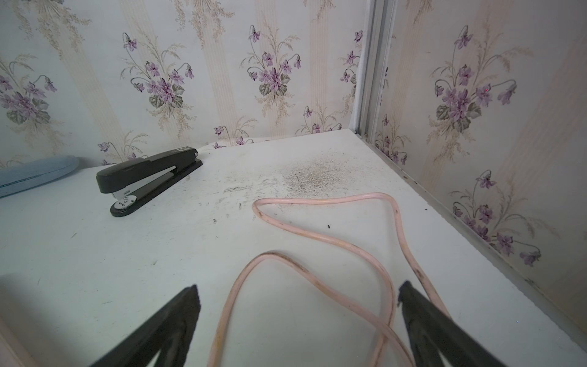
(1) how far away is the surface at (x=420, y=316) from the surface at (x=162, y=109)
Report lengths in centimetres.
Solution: 51.0cm
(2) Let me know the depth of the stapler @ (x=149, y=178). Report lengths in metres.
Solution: 0.321m
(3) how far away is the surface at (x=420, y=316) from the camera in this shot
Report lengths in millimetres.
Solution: 80mm
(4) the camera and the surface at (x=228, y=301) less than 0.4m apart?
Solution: Yep
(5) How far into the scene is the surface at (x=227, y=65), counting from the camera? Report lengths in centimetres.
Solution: 41.6cm
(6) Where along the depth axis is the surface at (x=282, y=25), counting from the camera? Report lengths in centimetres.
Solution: 40.5cm
